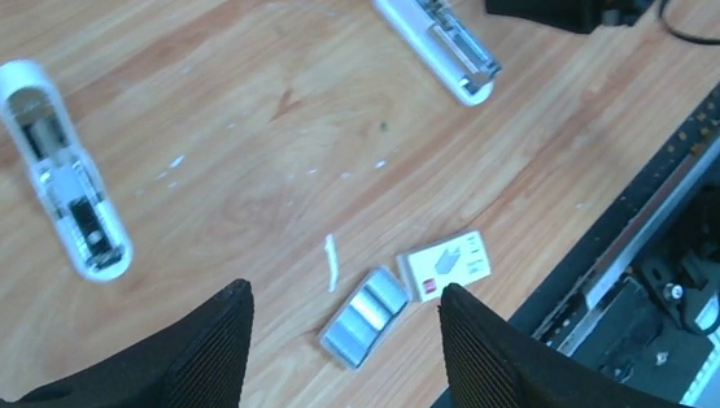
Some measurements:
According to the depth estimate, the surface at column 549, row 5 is 0.332m from the camera.
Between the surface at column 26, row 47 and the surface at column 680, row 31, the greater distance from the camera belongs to the surface at column 680, row 31.
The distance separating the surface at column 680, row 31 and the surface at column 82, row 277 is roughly 0.516m.
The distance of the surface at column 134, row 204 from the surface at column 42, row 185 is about 0.048m.
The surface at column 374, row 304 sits 0.334m from the camera.
